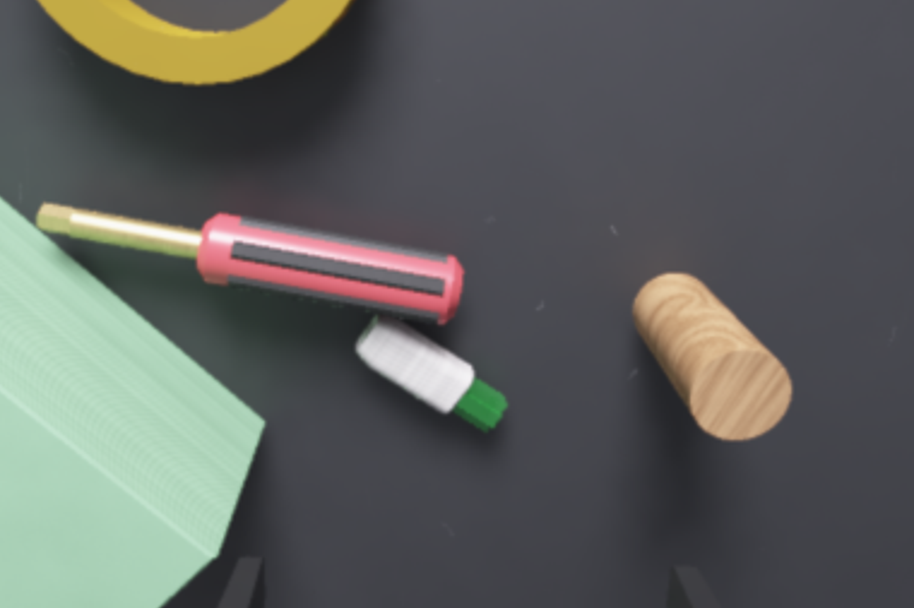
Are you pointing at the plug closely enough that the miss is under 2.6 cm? Yes
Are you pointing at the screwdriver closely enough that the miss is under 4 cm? No
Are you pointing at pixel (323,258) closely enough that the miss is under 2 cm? No
